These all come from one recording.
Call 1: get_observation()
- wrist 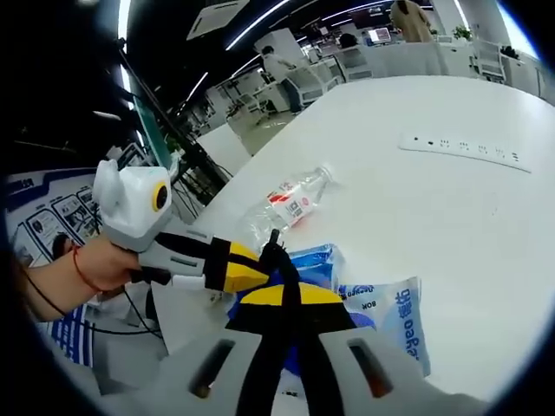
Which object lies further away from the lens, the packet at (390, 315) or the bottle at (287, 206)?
The bottle, by depth.
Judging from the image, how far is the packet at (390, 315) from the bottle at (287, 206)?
Roughly 0.190 m in a straight line.
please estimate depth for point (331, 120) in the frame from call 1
0.501 m or so.
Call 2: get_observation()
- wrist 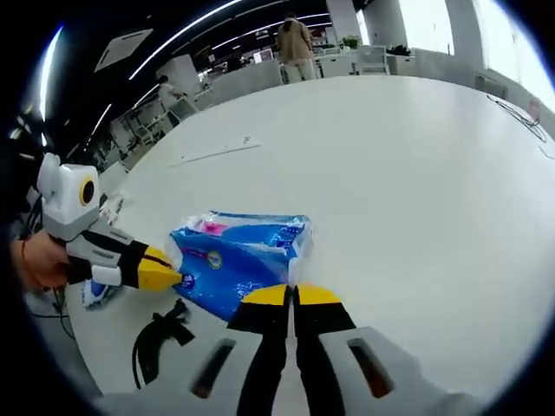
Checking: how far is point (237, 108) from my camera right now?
Roughly 0.610 m.
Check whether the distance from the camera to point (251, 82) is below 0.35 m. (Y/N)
N
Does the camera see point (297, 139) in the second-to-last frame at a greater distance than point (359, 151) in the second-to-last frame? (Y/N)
Y
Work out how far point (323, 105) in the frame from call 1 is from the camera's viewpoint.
It's 0.646 m away.
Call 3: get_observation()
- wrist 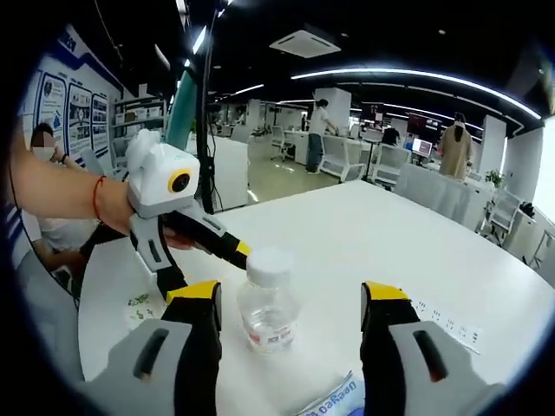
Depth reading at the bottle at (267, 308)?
About 0.126 m.
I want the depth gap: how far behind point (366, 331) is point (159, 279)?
Just about 0.044 m.
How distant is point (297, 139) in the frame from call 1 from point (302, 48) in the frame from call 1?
Just about 4.795 m.
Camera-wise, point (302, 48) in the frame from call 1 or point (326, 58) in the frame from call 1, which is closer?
Looks like point (326, 58) in the frame from call 1.
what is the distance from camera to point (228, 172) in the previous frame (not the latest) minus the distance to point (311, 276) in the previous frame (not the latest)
The gap is 0.144 m.
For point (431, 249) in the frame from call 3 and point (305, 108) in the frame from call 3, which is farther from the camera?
I'd go with point (305, 108) in the frame from call 3.
